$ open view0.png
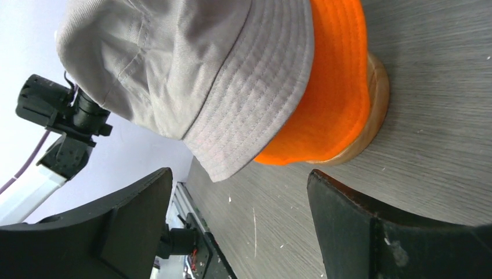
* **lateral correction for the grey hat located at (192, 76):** Left
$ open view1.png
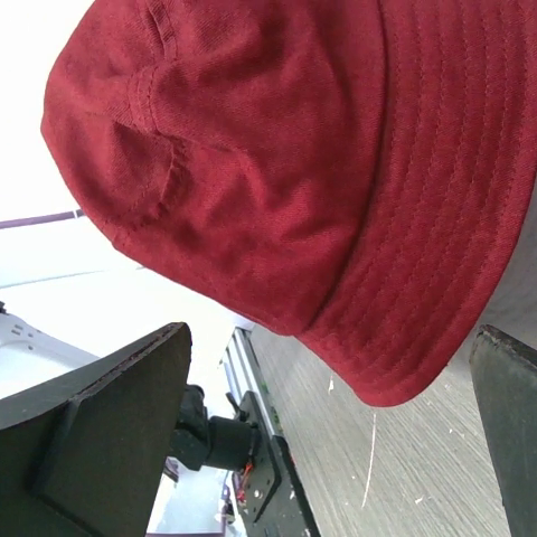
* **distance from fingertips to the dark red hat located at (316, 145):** 0.067m
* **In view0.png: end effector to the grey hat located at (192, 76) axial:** 0.052m
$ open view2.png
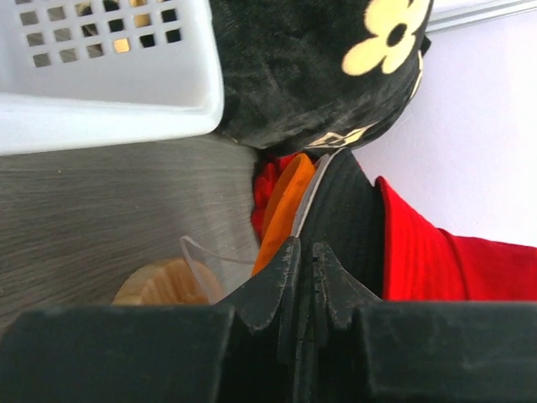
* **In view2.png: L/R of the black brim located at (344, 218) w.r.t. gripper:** Right
